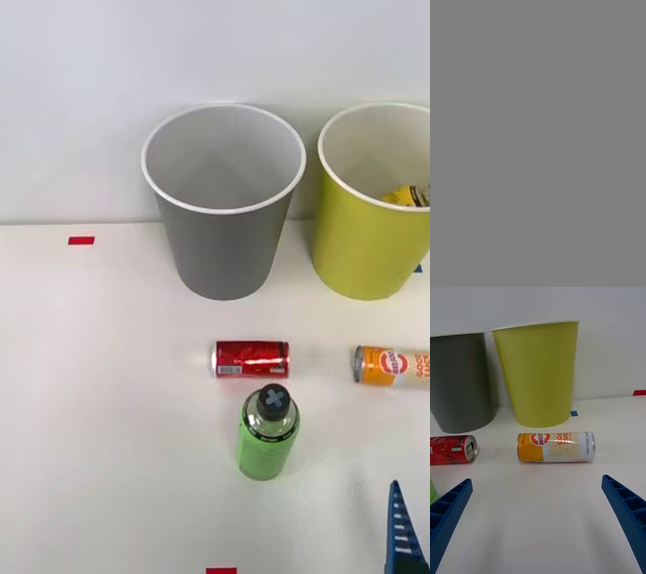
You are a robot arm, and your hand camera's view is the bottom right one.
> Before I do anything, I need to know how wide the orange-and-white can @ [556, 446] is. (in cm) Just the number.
5.2
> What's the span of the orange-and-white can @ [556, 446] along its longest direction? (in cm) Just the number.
13.1
